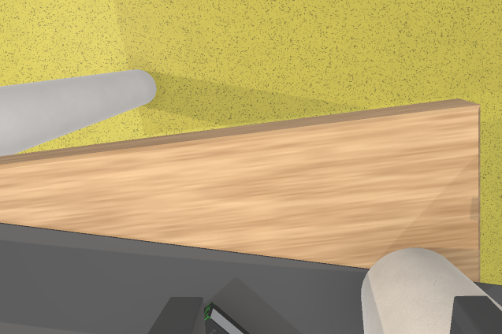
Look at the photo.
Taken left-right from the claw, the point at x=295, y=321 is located 0.5 cm left.
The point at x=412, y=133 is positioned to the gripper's right.
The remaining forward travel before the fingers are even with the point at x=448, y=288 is 6.2 cm.
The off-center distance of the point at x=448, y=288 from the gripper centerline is 5.9 cm right.
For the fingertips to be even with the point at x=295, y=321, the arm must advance 10.8 cm.
